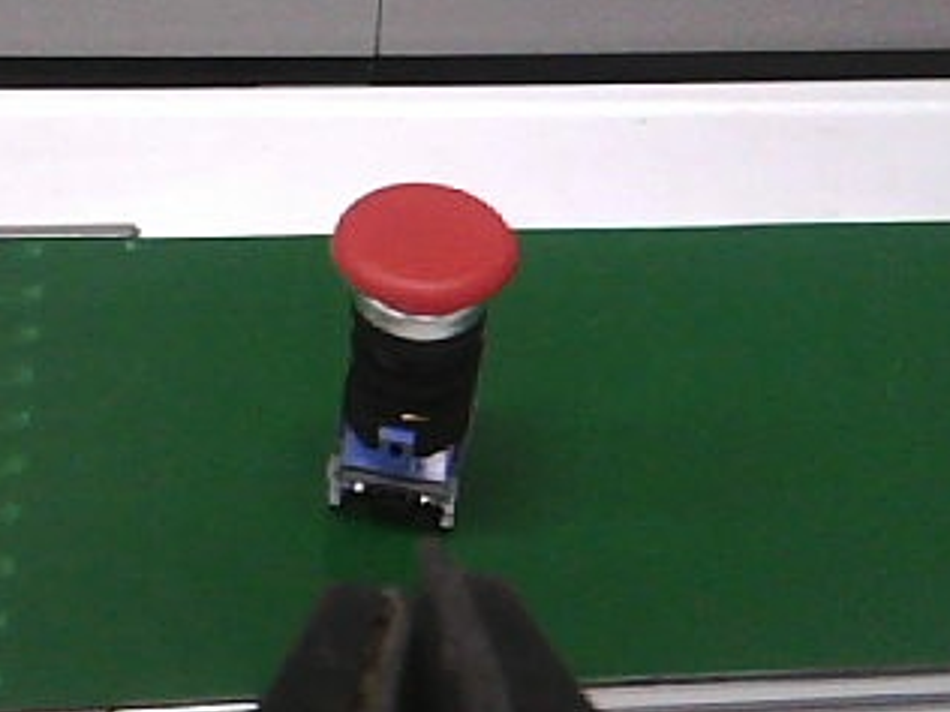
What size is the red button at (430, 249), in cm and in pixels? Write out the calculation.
True size ≈ 3.7 cm
Opposite edges: (335, 249), (518, 249)
Apparent size = 518 - 335 = 183 px
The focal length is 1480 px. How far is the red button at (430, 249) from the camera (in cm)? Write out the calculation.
Depth = focal length * true size / apparent size = 1480 * 3.7 / 183 = 29.9 cm
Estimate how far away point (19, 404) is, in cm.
36.6
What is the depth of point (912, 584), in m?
0.343
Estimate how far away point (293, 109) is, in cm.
57.4
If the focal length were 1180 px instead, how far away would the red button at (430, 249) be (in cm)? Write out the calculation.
Depth = focal length * true size / apparent size = 1180 * 3.7 / 183 = 23.9 cm
